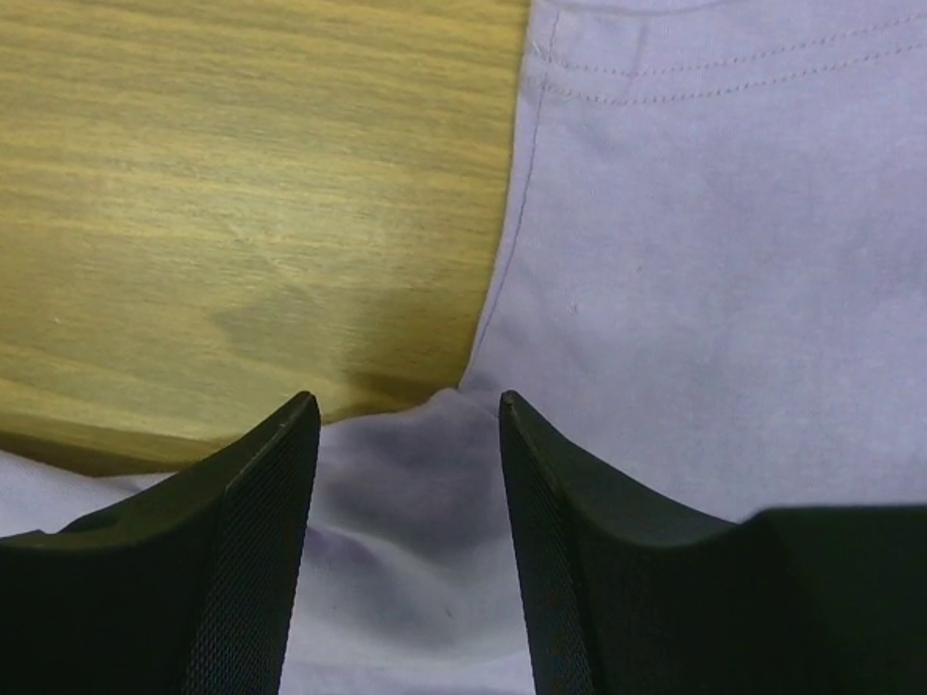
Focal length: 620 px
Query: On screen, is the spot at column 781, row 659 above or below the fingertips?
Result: below
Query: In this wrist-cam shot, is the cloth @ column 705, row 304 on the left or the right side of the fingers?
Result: right
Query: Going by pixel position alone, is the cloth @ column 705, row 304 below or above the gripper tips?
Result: above
